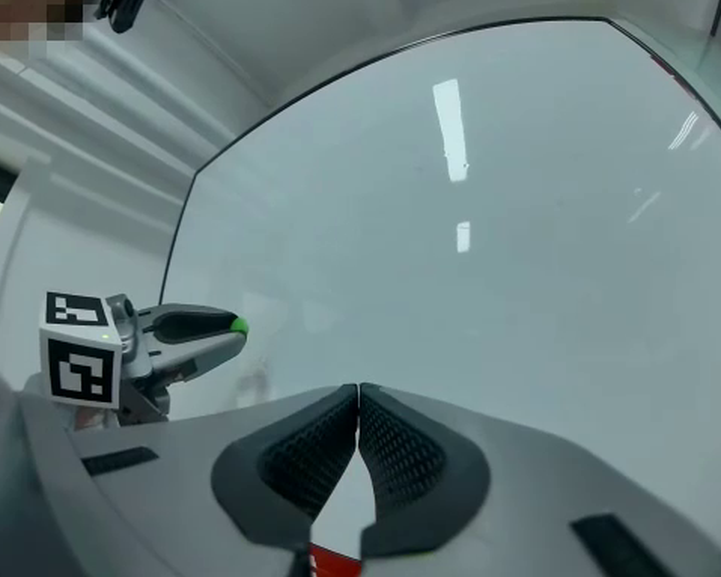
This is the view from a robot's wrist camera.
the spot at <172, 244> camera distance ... 55 centimetres.
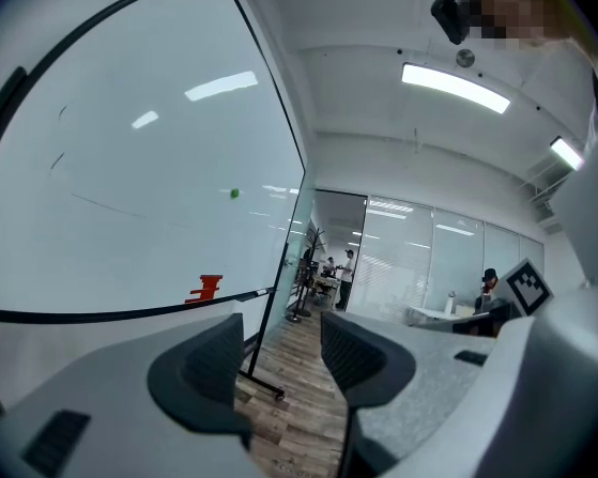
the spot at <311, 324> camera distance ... 276 centimetres.
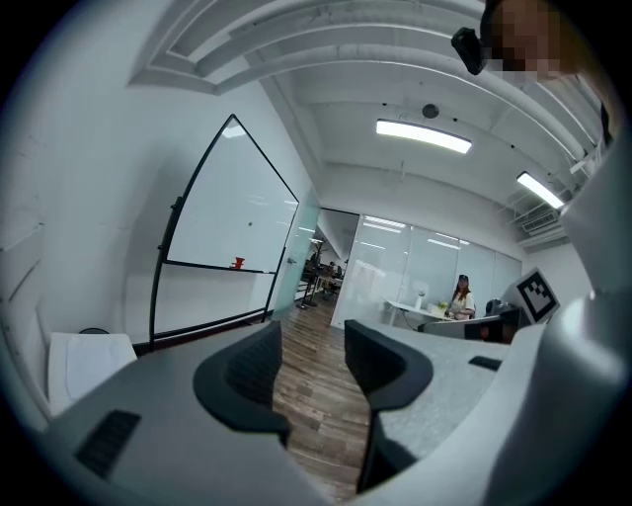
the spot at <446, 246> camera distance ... 247 centimetres.
